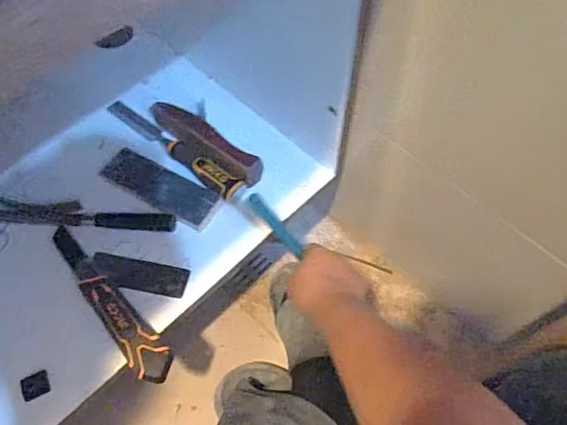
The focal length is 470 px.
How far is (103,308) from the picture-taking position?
23.91 inches

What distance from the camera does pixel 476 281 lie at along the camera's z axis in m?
0.736

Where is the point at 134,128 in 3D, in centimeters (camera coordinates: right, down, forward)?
(-23.6, -13.4, 76.3)

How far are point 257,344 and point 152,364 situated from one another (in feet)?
0.727

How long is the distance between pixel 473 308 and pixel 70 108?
765mm

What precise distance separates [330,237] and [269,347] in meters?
0.220

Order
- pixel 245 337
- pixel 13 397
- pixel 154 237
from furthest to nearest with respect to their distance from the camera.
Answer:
pixel 245 337
pixel 154 237
pixel 13 397

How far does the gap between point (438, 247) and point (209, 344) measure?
40.3 centimetres

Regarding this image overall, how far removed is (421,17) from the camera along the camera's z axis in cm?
44.9

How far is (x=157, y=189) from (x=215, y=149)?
0.102 metres

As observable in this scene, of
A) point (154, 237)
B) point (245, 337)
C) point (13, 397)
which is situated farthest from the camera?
point (245, 337)

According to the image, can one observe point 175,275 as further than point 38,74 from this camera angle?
No

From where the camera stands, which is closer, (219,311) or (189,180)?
(189,180)

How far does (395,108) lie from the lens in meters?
0.551

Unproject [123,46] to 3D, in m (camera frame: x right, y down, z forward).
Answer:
(-0.284, -0.296, 0.856)

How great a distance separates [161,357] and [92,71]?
53.0cm

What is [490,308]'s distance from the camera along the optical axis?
74.6 cm

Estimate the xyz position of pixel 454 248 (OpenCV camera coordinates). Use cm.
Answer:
(27.2, 5.8, 74.0)

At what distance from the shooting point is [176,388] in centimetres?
73.0

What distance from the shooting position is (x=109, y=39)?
2.756 feet

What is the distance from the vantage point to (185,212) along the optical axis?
0.682 meters

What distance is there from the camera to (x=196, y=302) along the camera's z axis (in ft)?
2.103

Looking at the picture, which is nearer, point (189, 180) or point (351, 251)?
point (189, 180)
